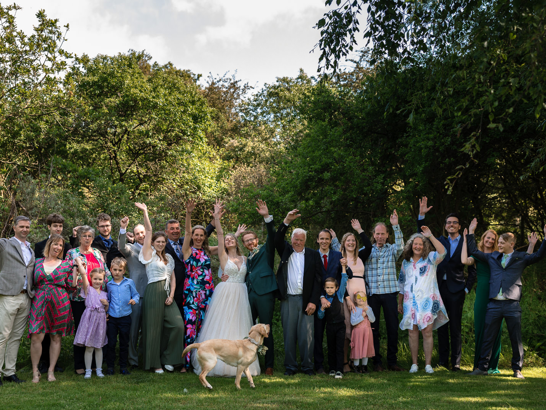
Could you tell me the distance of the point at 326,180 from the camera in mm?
12148

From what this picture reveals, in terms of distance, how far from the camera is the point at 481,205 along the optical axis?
13.5m

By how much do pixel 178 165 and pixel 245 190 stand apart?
641 cm

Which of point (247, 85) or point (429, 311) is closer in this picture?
point (429, 311)

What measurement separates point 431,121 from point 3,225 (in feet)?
35.2

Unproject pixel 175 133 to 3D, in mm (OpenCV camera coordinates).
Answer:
(-3899, -2826, 18955)

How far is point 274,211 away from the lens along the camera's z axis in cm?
1250

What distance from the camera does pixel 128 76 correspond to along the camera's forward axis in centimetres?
1767

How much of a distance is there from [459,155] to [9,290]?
9.34 meters

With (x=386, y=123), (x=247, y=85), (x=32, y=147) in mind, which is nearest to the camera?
(x=386, y=123)

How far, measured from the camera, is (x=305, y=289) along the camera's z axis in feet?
20.9

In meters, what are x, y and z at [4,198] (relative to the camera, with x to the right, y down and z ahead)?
(-7.29, -0.18, 12.82)

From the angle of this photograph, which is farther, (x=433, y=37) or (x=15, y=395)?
(x=433, y=37)

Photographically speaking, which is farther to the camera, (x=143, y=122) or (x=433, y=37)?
(x=143, y=122)

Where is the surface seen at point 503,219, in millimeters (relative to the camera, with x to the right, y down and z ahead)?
(6968, 453, 14624)

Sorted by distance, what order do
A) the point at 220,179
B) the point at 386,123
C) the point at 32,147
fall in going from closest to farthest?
the point at 386,123
the point at 32,147
the point at 220,179

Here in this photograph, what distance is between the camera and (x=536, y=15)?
13.4ft

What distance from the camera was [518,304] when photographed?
632 cm

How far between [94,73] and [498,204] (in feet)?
47.6

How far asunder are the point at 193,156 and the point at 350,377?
47.7 ft

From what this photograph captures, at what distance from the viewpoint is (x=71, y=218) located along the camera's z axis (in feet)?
36.2

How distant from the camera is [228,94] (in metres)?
28.1

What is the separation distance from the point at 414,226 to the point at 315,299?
647 centimetres
